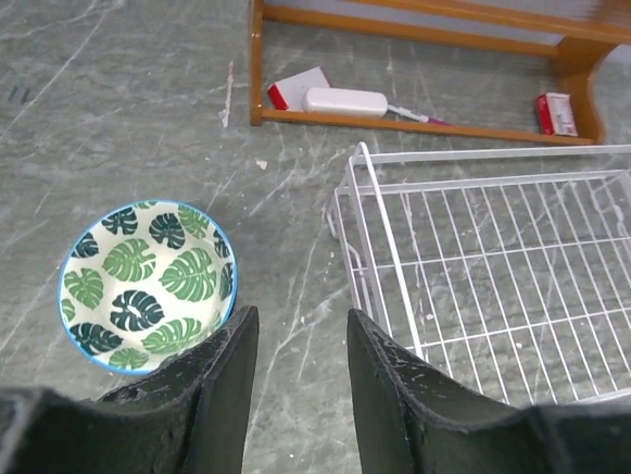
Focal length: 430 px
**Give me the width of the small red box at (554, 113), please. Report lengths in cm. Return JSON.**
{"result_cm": 5.0}

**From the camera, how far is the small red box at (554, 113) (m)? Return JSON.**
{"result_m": 0.599}

